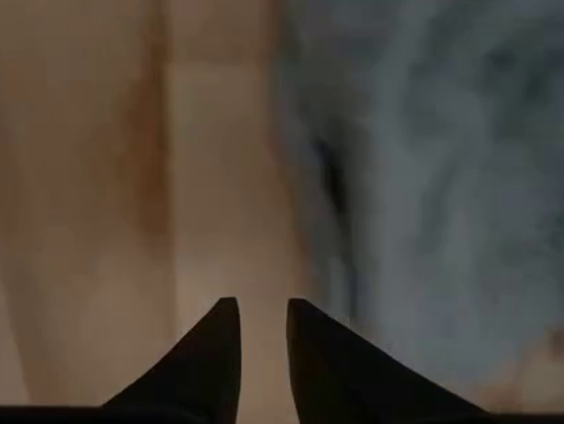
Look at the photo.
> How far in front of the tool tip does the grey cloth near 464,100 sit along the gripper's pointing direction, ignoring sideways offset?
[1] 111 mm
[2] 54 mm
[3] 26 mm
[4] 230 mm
3
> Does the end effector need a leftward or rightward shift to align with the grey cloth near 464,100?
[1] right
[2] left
1
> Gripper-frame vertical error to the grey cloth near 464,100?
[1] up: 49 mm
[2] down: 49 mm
1
